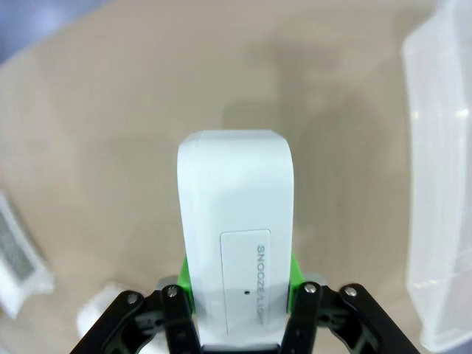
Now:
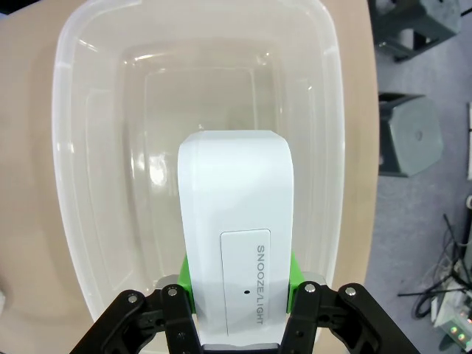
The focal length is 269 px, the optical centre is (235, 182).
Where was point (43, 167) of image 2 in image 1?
[310, 171]
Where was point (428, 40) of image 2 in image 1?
out of view
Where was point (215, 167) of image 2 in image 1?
moved
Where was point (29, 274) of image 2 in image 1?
hidden
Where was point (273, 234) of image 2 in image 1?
moved
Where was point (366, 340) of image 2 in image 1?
on the gripper
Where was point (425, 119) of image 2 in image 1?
out of view
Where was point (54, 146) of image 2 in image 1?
[461, 145]
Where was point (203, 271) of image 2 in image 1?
moved
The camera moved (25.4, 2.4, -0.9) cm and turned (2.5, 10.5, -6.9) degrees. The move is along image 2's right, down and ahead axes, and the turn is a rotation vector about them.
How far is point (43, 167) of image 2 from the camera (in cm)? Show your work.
Same point in image 1: (310, 171)
Lens distortion: too large to triangulate
Depth ~ 26.5 cm
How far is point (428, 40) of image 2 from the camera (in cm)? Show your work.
Same point in image 1: out of view, so can't triangulate
Depth ~ 89.1 cm
